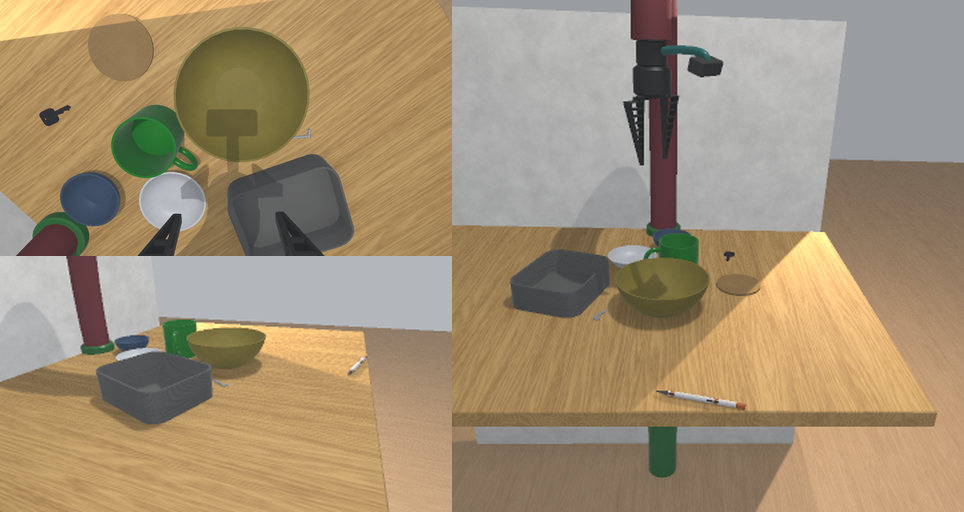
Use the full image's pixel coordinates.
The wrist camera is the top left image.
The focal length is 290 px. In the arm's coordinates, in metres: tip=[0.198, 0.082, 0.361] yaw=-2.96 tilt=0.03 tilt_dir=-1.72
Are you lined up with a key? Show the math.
Key: at (52, 115)
Where the gripper would land: (224, 118)
Offset right in the image ≈ -0.274 m
Offset up in the image ≈ 0.010 m
Image right, in the arm's axes = (cos(yaw), sin(yaw)) = (cos(-2.96), sin(-2.96)) = (-0.984, -0.181)
Image up, in the arm's axes = (-sin(yaw), cos(yaw)) = (0.181, -0.984)
Move = offset right · image right + offset up · image up = -0.274 · (-0.984, -0.181) + 0.010 · (0.181, -0.984) = (0.271, 0.040) m
Goal = tip + move = (0.198, 0.082) + (0.271, 0.040) = (0.469, 0.122) m
Length of the move = √(0.271² + 0.040²) = 0.274 m
Lined up (within 0.02 m)? 0.274 ≥ 0.02, so no
